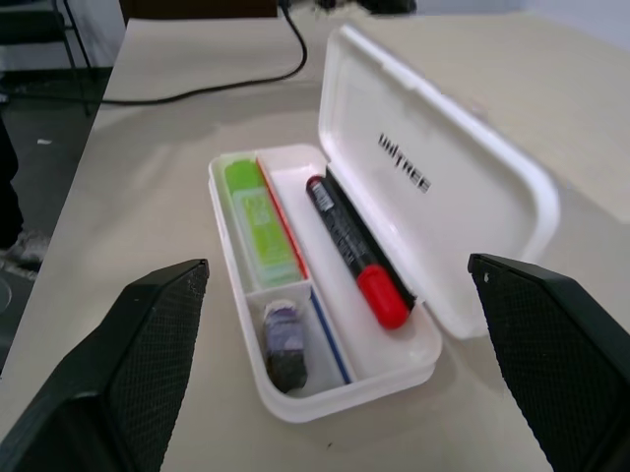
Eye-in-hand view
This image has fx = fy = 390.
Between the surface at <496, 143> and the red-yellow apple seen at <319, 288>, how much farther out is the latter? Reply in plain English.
This image doesn't seem to have a red-yellow apple in it.

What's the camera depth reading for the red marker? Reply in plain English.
Approximately 20.7 cm.

